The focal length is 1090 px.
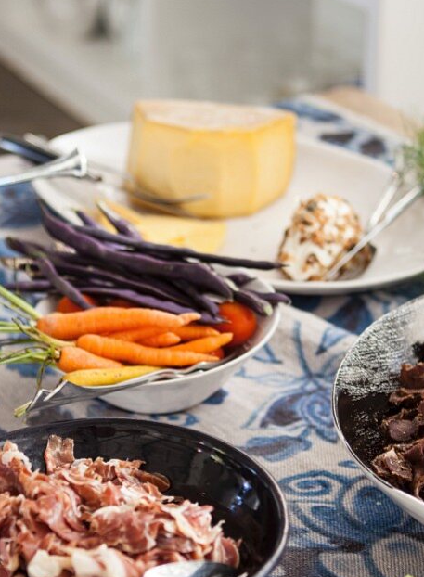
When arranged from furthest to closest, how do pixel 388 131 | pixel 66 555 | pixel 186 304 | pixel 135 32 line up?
1. pixel 135 32
2. pixel 388 131
3. pixel 186 304
4. pixel 66 555

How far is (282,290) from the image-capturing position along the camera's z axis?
1.18 m

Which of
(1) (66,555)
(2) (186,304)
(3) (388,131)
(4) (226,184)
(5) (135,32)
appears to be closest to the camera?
(1) (66,555)

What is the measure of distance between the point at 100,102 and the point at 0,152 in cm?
35

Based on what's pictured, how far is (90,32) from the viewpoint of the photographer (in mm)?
3807

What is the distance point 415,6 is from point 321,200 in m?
1.09

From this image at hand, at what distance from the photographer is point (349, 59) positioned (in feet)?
10.7

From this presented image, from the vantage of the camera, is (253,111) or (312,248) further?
(253,111)

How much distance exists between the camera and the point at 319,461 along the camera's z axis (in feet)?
3.15

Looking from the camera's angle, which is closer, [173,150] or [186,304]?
[186,304]

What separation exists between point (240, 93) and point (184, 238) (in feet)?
6.73

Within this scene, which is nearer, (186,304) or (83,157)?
(186,304)

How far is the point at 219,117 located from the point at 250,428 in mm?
566

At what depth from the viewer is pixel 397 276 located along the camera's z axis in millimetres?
1189

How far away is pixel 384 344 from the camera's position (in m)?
0.97

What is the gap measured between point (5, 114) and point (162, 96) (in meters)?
0.88

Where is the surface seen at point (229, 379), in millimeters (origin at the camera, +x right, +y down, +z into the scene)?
(17, 90, 1073)

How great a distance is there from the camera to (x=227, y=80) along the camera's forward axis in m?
3.24

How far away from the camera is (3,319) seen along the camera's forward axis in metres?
1.19

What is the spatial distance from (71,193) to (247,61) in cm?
193

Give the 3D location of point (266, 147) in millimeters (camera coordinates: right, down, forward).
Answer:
(70, -180, 1393)

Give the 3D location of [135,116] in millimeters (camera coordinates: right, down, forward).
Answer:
(-101, -228, 1448)

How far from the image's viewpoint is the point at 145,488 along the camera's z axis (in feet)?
2.49
